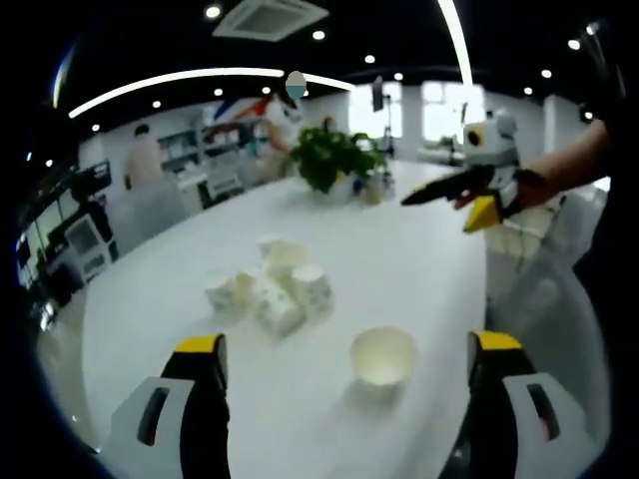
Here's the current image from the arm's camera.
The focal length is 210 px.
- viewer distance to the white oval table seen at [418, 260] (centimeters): 46.2
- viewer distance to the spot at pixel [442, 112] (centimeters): 404.2
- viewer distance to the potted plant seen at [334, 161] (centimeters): 70.8
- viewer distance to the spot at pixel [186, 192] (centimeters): 213.7
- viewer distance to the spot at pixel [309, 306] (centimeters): 31.9
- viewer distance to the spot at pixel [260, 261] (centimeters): 49.6
